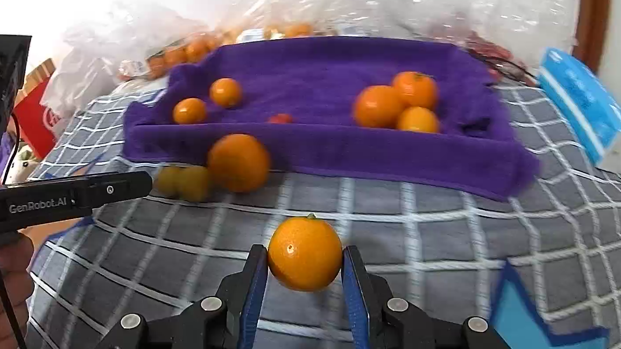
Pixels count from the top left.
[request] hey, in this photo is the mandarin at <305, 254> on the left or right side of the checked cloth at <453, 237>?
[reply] left
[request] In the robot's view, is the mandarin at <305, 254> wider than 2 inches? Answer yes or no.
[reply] no
